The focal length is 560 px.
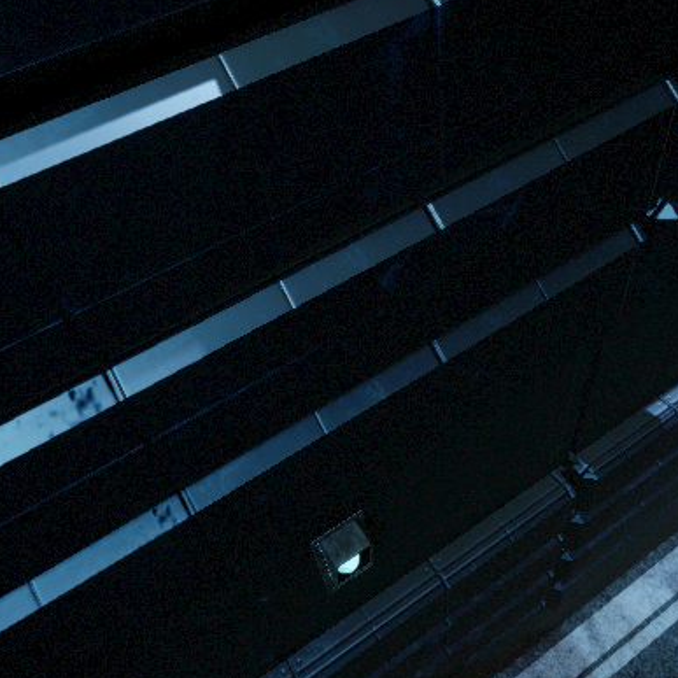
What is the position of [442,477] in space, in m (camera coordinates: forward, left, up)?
(4.64, -0.74, -1.00)

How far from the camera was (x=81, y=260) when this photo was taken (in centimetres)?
163

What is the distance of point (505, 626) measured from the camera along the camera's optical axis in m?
7.65

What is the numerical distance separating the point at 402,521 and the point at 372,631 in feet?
4.23

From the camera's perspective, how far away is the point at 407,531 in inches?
193

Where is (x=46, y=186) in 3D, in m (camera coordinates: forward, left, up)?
(1.43, 0.82, 0.43)

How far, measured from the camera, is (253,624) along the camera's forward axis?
4376 millimetres

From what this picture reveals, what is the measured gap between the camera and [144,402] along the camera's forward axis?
2.14m

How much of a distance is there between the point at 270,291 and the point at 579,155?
163cm

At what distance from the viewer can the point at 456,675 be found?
7780mm

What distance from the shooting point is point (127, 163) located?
59.7 inches

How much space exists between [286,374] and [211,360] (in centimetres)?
42

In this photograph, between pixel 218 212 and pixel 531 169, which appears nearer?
pixel 218 212

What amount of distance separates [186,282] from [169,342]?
1.09ft

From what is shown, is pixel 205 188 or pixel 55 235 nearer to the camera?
pixel 55 235

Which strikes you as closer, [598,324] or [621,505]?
[598,324]

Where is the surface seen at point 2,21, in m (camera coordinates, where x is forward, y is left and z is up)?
(1.13, 0.79, 0.74)

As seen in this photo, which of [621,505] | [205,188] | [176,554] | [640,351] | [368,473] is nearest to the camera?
[205,188]

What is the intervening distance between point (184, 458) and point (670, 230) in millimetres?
3263

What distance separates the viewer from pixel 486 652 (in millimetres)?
7923

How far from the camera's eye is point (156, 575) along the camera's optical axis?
2.91 m

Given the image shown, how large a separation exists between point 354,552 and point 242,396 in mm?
2063

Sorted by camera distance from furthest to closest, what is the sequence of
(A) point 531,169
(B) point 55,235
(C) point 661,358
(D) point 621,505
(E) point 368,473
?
1. (D) point 621,505
2. (C) point 661,358
3. (E) point 368,473
4. (A) point 531,169
5. (B) point 55,235
